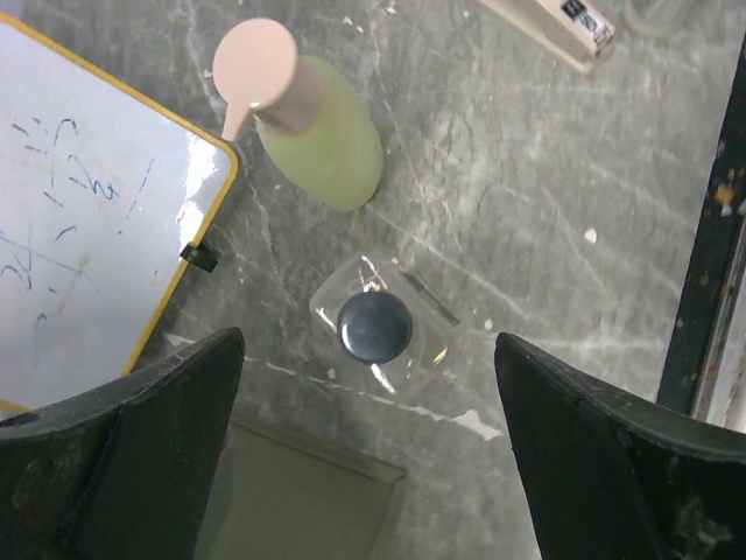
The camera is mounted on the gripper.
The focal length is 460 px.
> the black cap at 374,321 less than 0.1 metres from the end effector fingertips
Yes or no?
Yes
